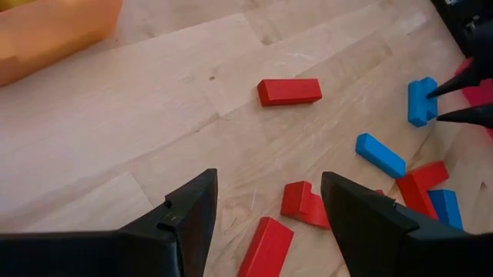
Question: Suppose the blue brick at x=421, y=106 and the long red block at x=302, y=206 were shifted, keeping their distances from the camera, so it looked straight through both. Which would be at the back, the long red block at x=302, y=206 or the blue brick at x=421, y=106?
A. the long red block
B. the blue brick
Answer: B

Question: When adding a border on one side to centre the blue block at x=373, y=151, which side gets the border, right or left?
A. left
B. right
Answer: B

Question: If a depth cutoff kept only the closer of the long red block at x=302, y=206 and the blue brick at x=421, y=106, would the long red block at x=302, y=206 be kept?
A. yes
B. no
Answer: A

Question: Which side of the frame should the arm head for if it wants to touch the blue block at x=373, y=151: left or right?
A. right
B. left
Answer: A

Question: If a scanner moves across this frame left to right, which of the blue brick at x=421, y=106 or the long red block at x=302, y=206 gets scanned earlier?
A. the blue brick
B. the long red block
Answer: B

